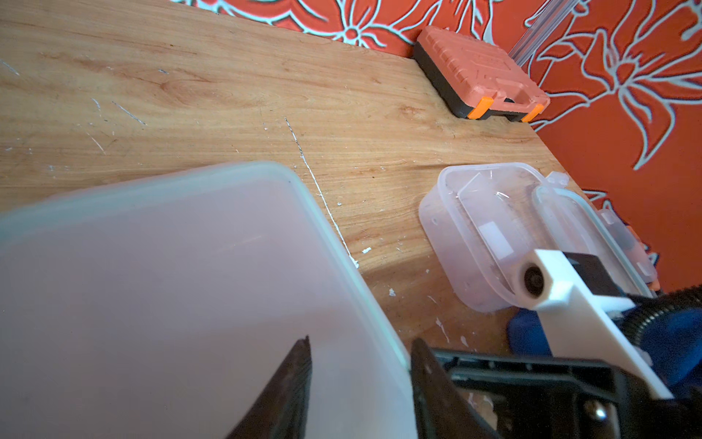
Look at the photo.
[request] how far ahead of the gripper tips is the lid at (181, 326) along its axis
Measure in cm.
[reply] ~4.5 centimetres
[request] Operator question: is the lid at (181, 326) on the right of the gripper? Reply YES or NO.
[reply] NO
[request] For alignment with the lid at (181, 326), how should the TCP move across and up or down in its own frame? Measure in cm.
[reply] left: 10.9 centimetres, down: 4.2 centimetres
